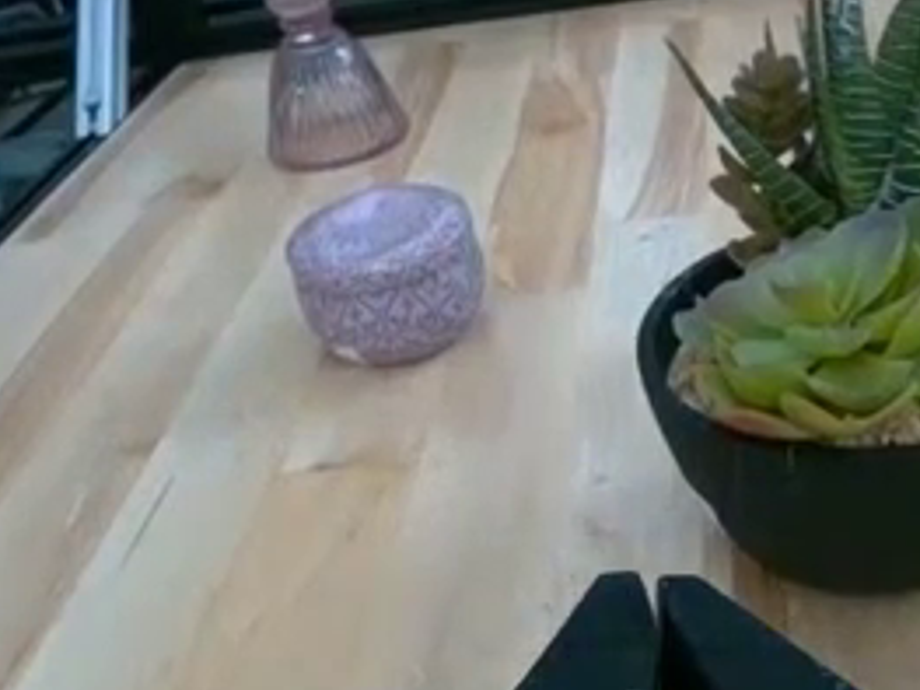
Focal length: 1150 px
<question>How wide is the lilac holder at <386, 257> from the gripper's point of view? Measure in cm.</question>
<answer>5.9</answer>
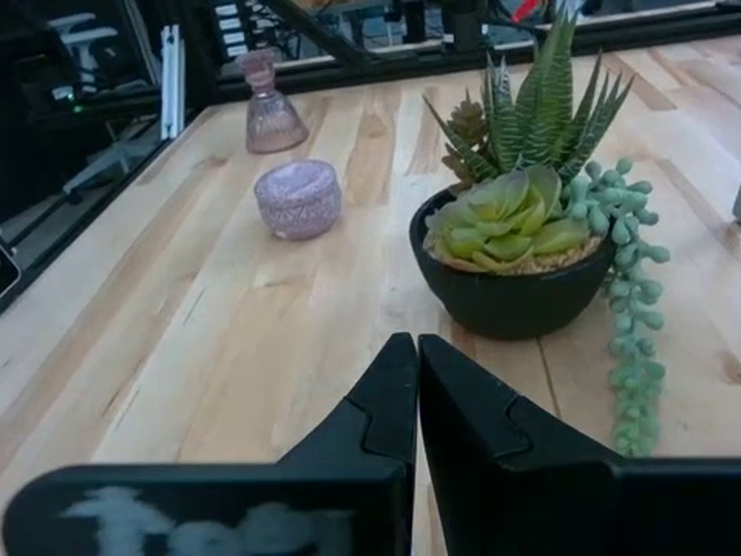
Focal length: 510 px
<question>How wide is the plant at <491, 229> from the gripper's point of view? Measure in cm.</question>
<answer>6.0</answer>
